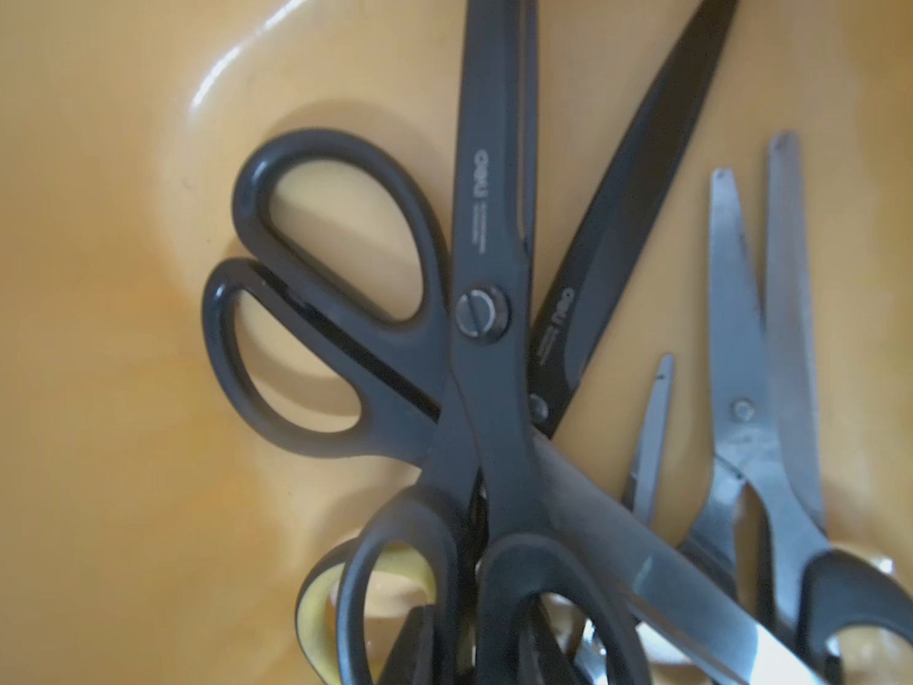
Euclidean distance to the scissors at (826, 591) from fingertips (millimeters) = 70
